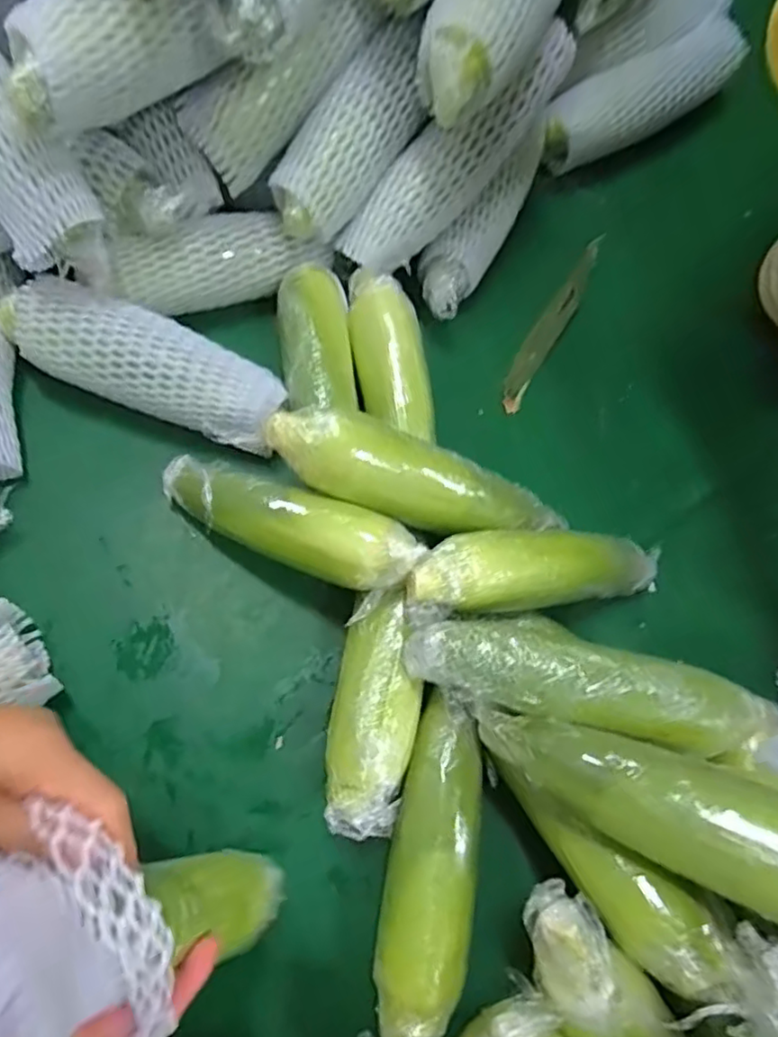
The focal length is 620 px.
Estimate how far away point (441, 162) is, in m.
0.45
